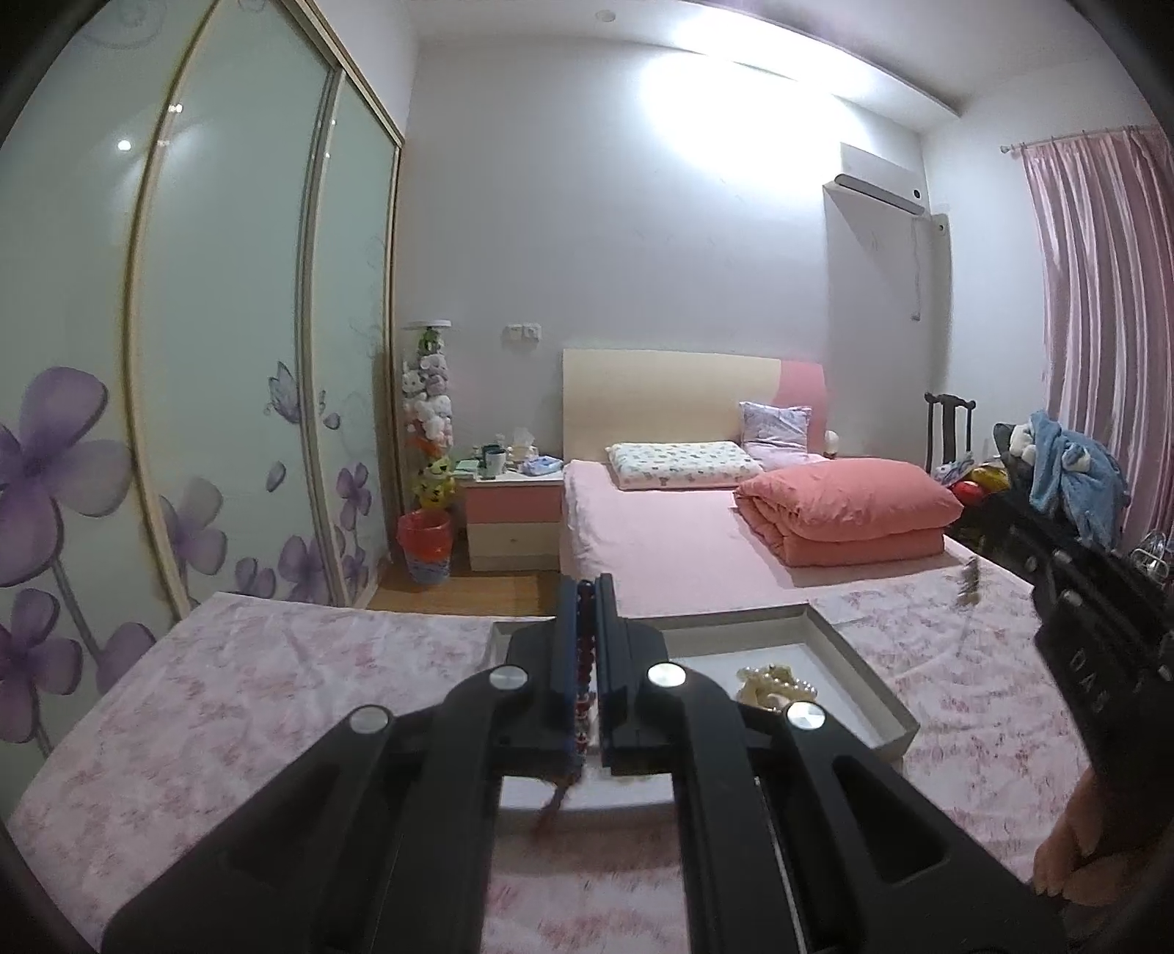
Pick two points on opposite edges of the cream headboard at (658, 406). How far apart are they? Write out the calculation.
Physical span ≈ 91.9 cm
Edge pixels: (562, 404), (738, 408)
Span in pixels = √((738 − 562)² + (408 − 404)²) = 176 px
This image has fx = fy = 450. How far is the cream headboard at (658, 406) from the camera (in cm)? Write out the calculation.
Depth = focal length × physical span / span in pixels = 450 × 91.9 / 176 = 235.0 cm
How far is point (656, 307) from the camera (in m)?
2.207
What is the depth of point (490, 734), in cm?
6.7
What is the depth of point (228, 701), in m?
0.275
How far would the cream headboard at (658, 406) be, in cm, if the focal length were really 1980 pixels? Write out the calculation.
Depth = focal length × physical span / span in pixels = 1980 × 91.9 / 176 = 1033.9 cm
